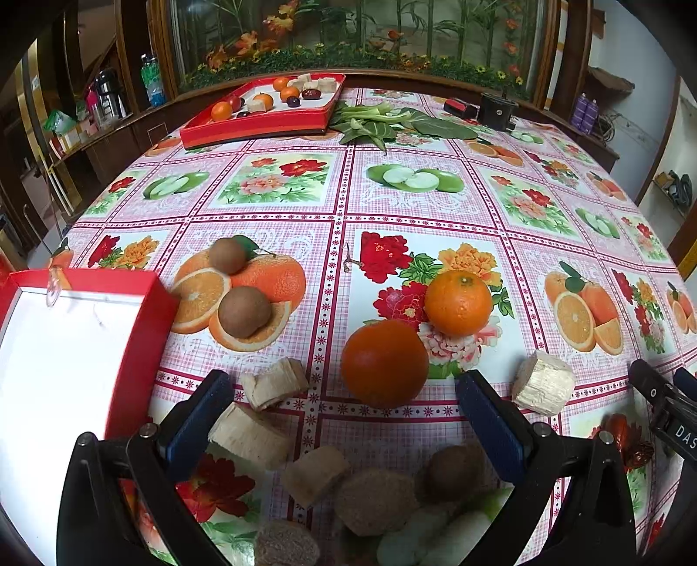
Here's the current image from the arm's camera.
Say whether point 502,325 sits closer to the lens than point 430,243 does. Write 1 for yes and 0 for no.
Answer:
1
How long would a straight line from point 245,230 to point 353,271 be?
Answer:
8 centimeters.
How far does point 360,293 lie from the point of view of this shot?
Answer:
14 centimeters.
Depth of point 348,163 from the viewer?
Answer:
23 centimeters.
How far back from the lens is point 353,271?
Answer:
15 centimeters.
What's the additional depth of point 245,230 compared with point 417,271?
Answer:
2 centimeters.
